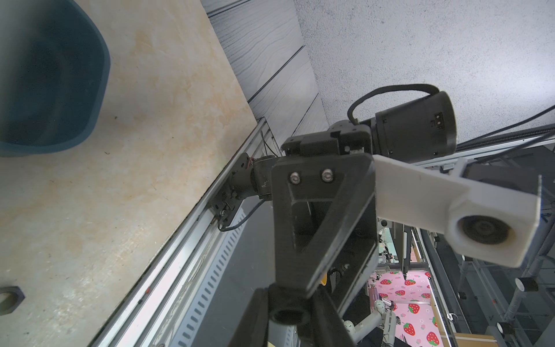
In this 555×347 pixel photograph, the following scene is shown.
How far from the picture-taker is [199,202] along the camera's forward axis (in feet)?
1.264

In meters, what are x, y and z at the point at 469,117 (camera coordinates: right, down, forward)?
(0.593, -0.200, 0.620)

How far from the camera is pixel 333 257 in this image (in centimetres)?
8.8

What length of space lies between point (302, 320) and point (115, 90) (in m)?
0.361

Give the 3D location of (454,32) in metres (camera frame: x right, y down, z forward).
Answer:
(0.431, -0.360, 0.492)

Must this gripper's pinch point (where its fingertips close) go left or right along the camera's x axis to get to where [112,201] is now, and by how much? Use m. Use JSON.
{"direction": "left", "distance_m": 0.225}

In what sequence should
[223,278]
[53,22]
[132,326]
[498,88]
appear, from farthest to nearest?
1. [498,88]
2. [223,278]
3. [132,326]
4. [53,22]

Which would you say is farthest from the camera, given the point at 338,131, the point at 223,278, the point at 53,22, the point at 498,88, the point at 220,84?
the point at 498,88

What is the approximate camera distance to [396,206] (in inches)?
5.29

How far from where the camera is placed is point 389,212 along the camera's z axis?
14.0 cm

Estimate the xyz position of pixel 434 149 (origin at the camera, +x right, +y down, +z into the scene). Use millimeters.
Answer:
(131, -28, 170)

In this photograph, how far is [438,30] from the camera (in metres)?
0.496

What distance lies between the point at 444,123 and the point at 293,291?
17.5 cm

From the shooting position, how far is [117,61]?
11.17 inches

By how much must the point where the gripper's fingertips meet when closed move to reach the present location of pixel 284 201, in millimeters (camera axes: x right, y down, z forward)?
(0, -41, 17)

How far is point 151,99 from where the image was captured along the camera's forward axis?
324mm

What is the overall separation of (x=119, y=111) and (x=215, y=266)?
294 millimetres

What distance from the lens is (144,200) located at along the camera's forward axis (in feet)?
0.948

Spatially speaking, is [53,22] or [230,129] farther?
[230,129]

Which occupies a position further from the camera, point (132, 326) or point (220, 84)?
point (220, 84)

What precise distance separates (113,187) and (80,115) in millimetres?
92

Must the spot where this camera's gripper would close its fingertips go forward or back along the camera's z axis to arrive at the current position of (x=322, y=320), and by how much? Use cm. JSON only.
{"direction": "back", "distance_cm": 2.5}

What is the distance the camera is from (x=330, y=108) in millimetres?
683

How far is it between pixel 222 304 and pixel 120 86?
390mm

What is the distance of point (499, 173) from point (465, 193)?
0.020 metres

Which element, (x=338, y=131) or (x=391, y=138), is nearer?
(x=338, y=131)

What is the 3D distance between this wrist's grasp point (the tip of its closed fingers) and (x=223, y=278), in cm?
35.7
